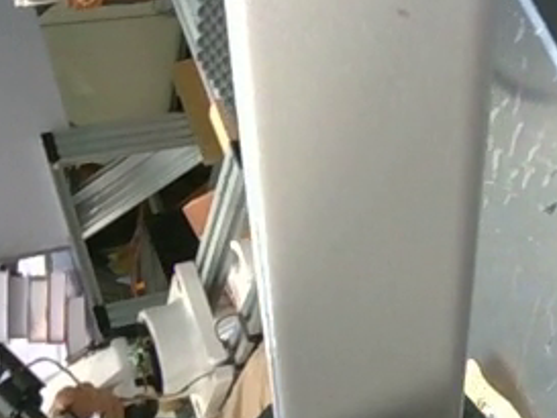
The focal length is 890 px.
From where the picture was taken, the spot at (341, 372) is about 9.4 centimeters away.
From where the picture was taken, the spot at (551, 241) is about 44.1 centimeters away.
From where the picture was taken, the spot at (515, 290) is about 48.0 centimeters away.
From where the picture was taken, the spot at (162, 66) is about 309.1 centimeters away.
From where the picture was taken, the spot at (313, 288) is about 8.8 centimeters away.
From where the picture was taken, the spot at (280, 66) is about 7.7 centimeters away.
